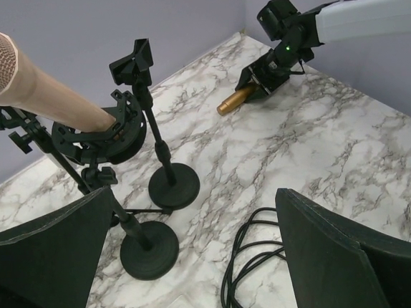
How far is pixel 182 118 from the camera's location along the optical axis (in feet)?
2.366

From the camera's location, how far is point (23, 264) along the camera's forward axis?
0.077m

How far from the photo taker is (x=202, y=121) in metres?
0.711

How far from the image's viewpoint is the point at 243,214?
556mm

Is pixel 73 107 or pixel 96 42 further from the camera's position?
pixel 96 42

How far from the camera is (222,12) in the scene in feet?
2.770

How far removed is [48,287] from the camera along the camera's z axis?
8.9cm

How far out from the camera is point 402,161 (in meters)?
0.603

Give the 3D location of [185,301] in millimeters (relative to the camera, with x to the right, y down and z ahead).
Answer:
(-35, 252, 470)

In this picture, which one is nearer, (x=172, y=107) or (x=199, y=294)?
(x=199, y=294)

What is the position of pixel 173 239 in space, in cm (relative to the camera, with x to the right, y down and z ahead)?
(-6.0, 16.1, 52.3)

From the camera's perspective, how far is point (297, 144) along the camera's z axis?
2.129ft

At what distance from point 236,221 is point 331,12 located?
0.402 metres

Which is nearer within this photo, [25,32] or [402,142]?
[25,32]

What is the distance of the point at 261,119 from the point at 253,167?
0.477ft

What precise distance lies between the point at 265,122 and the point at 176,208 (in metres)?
0.305

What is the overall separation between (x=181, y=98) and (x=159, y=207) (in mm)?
323

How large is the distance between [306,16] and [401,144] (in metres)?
0.373

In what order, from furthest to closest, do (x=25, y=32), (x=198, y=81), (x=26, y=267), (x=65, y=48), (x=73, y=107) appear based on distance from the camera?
(x=198, y=81) → (x=65, y=48) → (x=25, y=32) → (x=73, y=107) → (x=26, y=267)

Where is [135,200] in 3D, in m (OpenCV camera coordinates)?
(-0.149, 0.099, 0.591)

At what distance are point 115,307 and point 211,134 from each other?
1.352 feet

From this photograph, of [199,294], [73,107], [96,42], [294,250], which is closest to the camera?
[294,250]

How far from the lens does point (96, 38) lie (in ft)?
2.035
